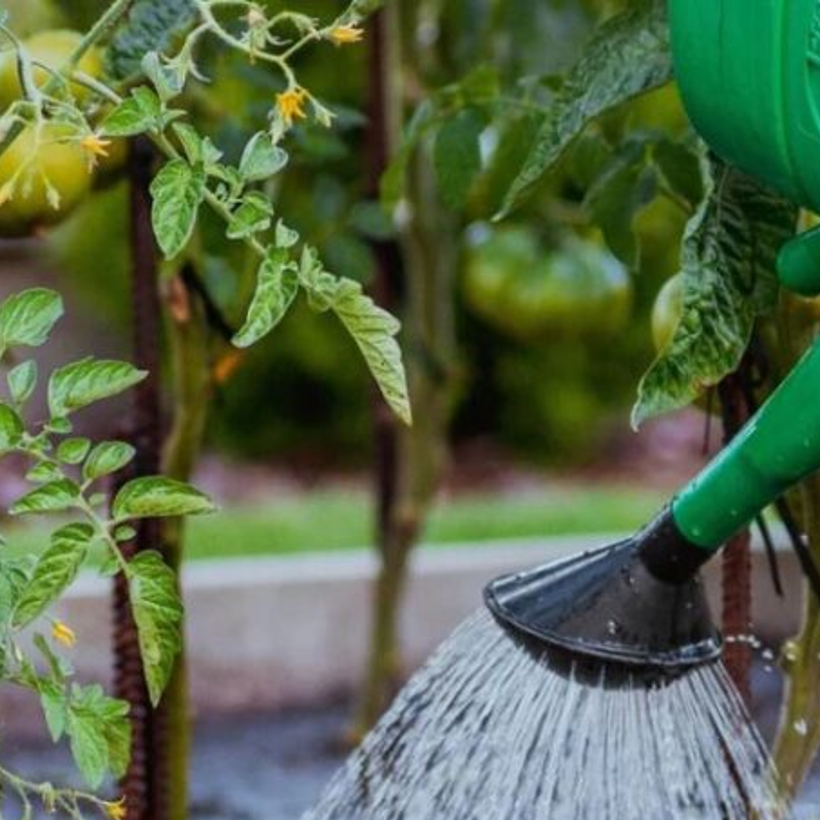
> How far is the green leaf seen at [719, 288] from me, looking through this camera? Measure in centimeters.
roughly 152.6 cm
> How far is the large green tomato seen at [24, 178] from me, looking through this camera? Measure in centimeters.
roughly 174.7 cm
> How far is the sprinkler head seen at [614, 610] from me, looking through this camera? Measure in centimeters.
roughly 147.6 cm
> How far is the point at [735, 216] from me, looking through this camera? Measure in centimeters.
roughly 155.5 cm
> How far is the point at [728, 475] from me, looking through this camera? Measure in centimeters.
roughly 145.6 cm
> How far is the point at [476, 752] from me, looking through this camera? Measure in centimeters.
roughly 162.6 cm
